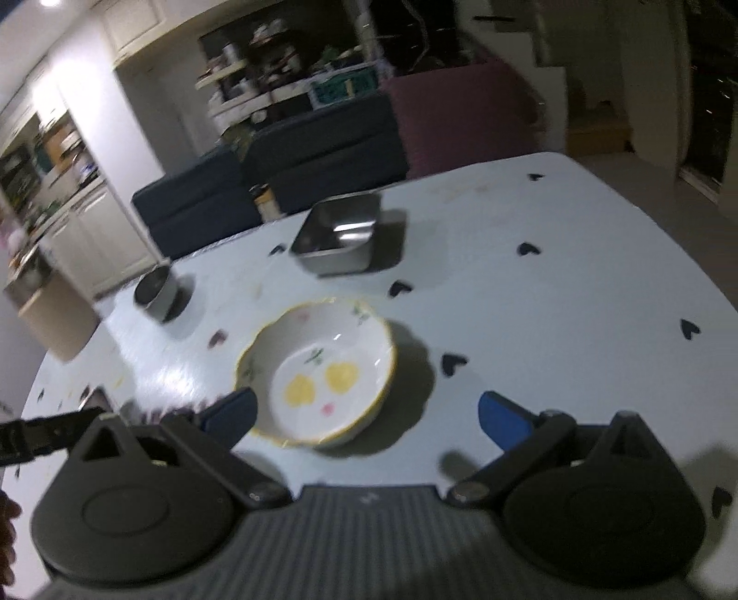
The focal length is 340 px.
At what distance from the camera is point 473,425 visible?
10.48 inches

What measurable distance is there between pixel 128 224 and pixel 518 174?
7.969 feet

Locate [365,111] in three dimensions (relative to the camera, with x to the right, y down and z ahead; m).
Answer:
(-0.017, -0.504, 0.746)

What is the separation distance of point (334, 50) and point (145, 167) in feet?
4.38

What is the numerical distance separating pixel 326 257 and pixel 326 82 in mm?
1627

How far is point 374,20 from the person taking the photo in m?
1.22

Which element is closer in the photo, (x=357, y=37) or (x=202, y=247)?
(x=202, y=247)

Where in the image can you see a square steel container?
(339,236)

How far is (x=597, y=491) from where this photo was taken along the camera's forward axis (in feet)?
0.16

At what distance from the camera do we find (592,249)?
359mm

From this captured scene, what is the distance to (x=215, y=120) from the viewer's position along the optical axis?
5.353 ft

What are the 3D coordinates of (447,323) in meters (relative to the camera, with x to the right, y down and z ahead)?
(0.076, 0.008, 0.344)

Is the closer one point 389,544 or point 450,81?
point 389,544

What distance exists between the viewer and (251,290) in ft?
1.53

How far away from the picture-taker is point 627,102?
157.3cm

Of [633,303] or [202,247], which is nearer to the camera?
[633,303]

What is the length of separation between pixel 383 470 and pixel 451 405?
3.14 inches

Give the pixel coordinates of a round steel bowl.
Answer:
[155, 291]

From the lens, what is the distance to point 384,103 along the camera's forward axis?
826 millimetres
